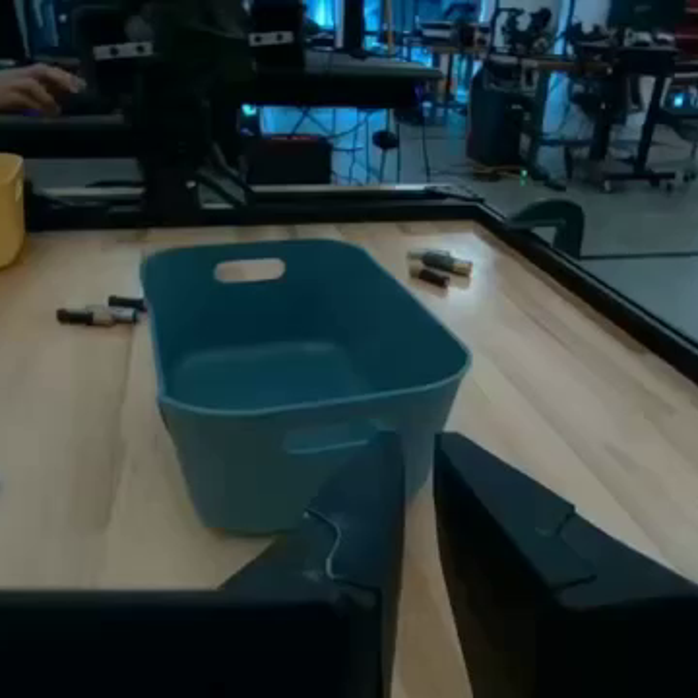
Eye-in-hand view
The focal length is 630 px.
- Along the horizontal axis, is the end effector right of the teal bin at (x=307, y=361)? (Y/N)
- Y
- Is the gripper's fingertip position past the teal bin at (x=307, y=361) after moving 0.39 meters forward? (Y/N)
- Y
